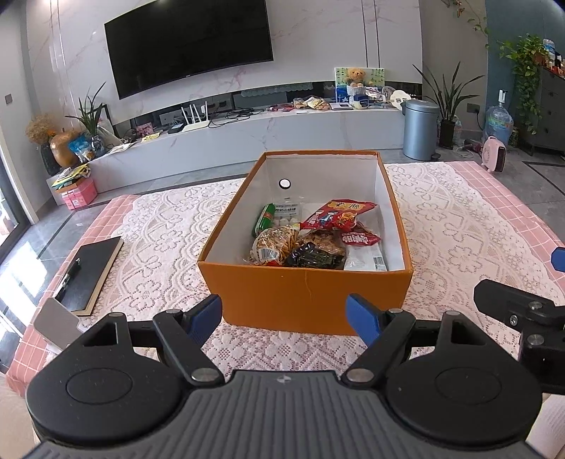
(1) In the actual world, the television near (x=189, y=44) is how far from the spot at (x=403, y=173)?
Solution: approx. 66.0 in
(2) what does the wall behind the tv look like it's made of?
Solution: It looks like pale marble or marble-look panels with grey veining.
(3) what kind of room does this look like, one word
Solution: Lounge
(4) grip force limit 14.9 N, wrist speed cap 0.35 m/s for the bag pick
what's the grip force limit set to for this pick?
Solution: 14.9 N
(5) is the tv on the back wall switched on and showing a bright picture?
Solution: No, the TV screen is black and looks off.
